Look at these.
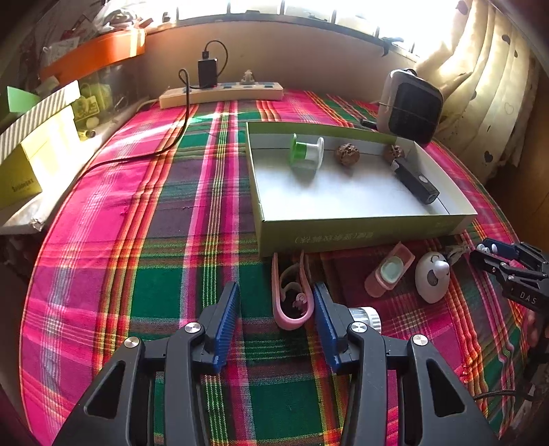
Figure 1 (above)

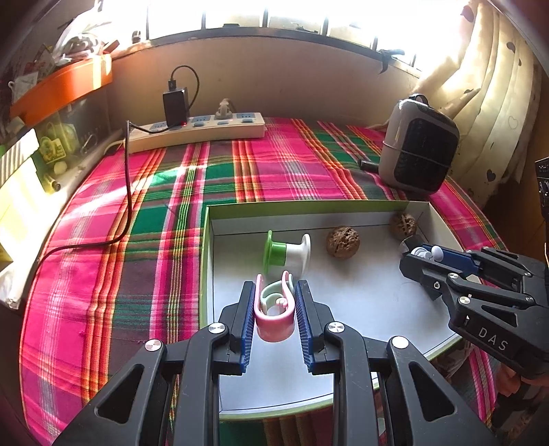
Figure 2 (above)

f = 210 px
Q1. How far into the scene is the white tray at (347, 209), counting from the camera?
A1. 7.4 inches

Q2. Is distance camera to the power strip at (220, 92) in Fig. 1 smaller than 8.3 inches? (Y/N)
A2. N

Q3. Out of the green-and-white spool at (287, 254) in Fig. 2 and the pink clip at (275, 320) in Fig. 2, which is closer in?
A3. The pink clip

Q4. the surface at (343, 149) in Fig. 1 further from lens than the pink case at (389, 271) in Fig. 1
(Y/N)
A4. Y

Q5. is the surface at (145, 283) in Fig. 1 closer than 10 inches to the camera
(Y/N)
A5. Y

